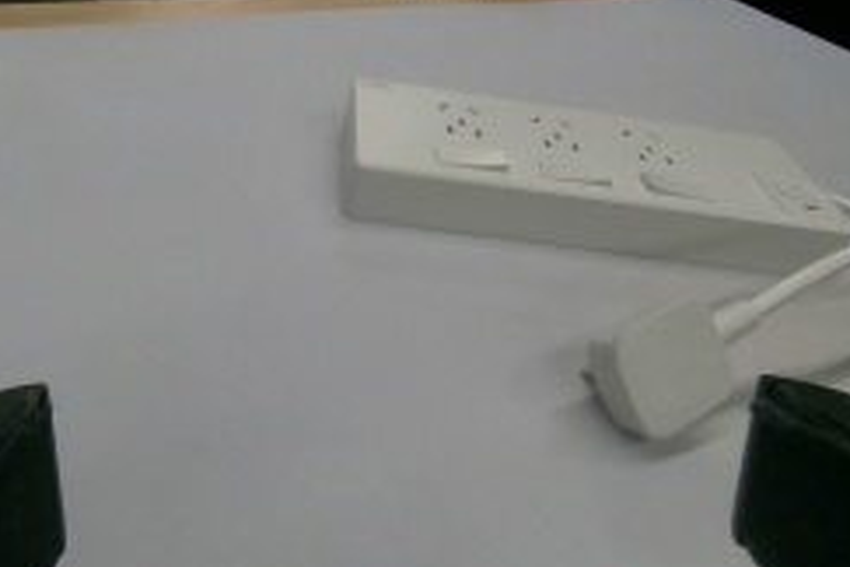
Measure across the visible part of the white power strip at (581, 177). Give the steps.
Physical span ~ 21.2 cm
Edge pixels: (348, 147), (840, 211)
Apparent span = sqrt((840 - 348)**2 + (211 - 147)**2) = 496 px
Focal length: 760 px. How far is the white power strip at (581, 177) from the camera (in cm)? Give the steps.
Distance from the camera = focal length * physical span / apparent span = 760 * 21.2 / 496 = 32.5 cm
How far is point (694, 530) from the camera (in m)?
0.212
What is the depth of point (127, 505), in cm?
19.3
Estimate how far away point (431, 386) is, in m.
0.242
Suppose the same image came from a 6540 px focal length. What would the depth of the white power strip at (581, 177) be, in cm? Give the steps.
Distance from the camera = focal length * physical span / apparent span = 6540 * 21.2 / 496 = 279.5 cm
